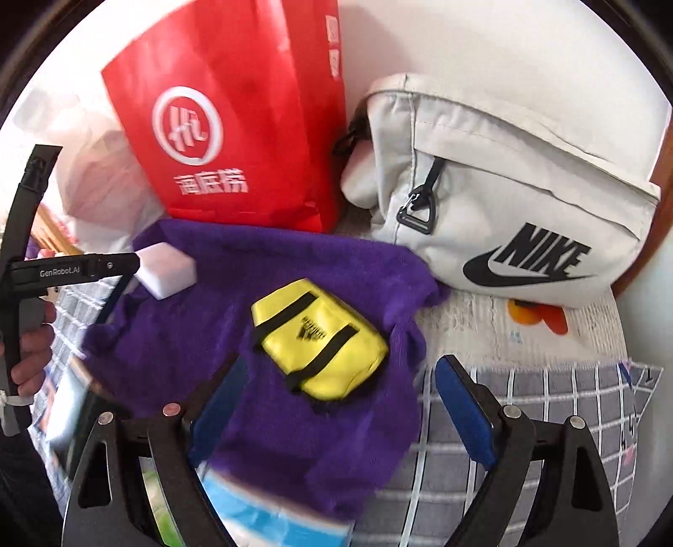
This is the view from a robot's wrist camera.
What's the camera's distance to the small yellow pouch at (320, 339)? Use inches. 7.5 inches
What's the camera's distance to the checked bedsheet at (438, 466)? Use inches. 5.8 inches
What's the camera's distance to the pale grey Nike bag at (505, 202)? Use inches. 6.2 inches
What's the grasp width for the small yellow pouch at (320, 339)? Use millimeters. 73 millimeters
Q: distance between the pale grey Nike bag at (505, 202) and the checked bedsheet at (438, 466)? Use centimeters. 20.2 centimeters
